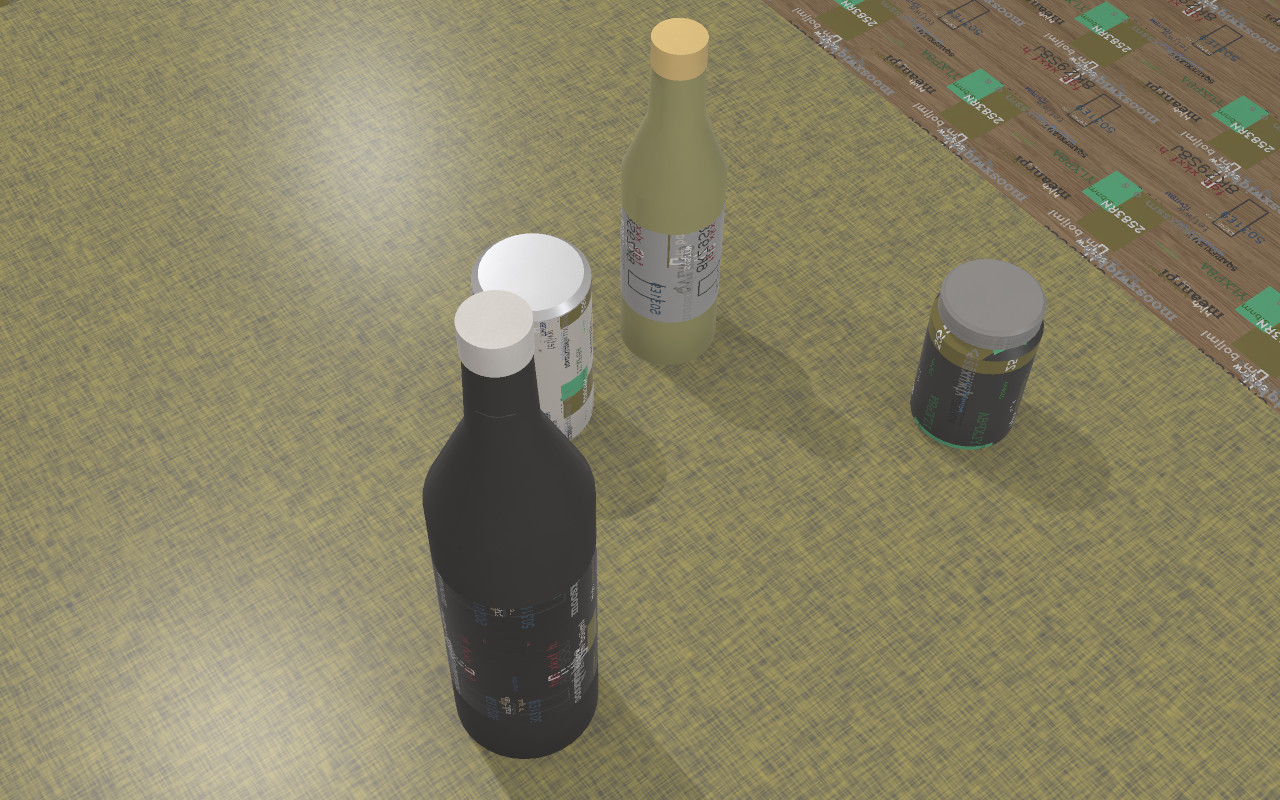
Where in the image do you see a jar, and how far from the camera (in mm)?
(978, 353), 874 mm

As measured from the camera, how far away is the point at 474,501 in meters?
0.66

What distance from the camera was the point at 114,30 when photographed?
1174 millimetres

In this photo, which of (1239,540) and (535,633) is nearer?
(535,633)

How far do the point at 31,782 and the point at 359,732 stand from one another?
16.6 centimetres

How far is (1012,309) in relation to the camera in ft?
2.86

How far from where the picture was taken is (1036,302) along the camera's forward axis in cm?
87.4

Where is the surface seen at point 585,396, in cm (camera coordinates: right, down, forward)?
(-3.2, -0.2, 92.4)

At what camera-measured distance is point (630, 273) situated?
0.93m

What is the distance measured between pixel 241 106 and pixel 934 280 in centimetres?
50.2

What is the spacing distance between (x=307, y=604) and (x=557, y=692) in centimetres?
17.8

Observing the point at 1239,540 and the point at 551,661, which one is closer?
the point at 551,661

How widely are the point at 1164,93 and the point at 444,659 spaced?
6.790ft

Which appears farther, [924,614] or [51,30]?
[51,30]

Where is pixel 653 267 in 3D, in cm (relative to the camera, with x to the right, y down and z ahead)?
(0.8, -7.7, 91.6)

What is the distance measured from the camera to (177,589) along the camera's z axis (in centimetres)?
87.7

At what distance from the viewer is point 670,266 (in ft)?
2.99

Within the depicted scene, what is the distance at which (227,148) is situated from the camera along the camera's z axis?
3.601 ft
